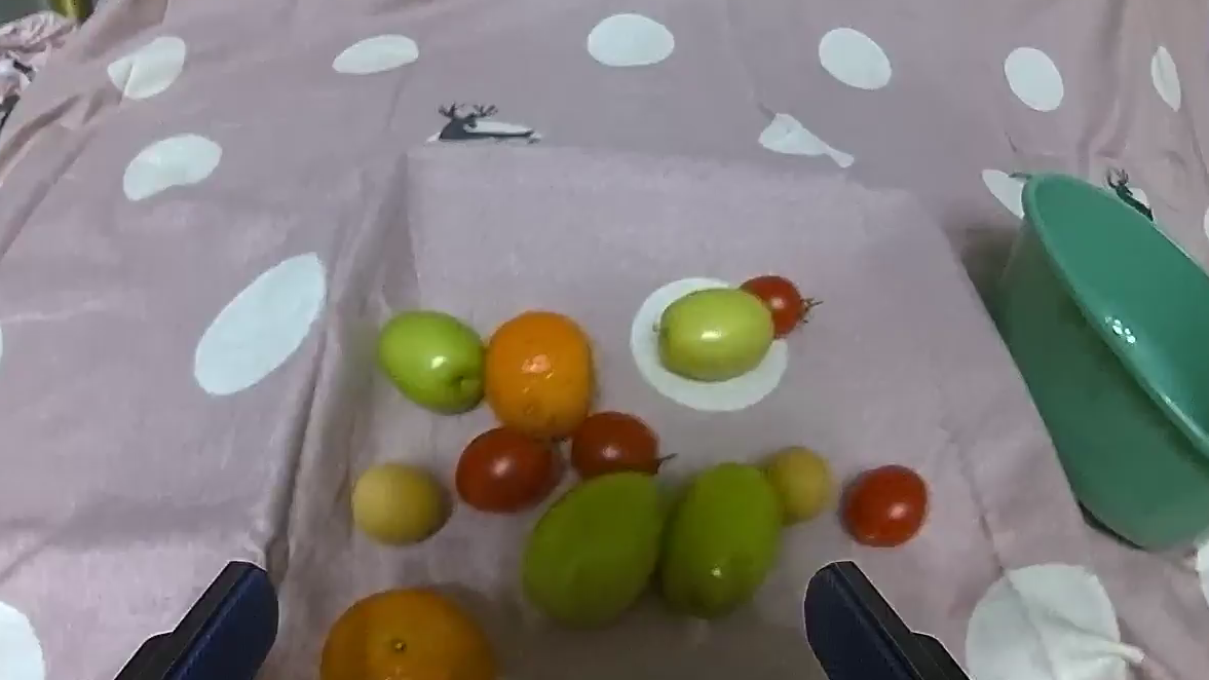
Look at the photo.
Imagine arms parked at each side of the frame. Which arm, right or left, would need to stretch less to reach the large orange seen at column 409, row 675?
Left.

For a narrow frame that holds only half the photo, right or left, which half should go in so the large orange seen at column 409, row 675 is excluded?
Right.

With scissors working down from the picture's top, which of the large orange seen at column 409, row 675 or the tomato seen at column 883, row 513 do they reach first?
The tomato.

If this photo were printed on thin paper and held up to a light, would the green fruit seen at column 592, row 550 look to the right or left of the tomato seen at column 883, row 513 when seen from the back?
Right.

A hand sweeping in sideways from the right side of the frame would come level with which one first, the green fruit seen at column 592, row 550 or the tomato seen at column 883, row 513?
The tomato.

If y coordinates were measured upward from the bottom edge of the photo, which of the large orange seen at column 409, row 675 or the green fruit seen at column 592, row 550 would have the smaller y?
The large orange.

